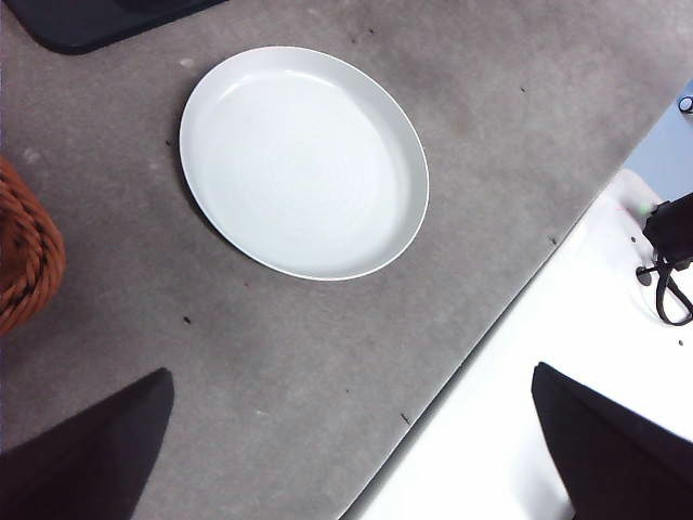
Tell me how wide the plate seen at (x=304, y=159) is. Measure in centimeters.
18.7 cm
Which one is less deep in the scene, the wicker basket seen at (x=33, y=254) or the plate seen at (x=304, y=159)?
the wicker basket
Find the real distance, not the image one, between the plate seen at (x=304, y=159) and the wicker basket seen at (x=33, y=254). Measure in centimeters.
19.5 cm
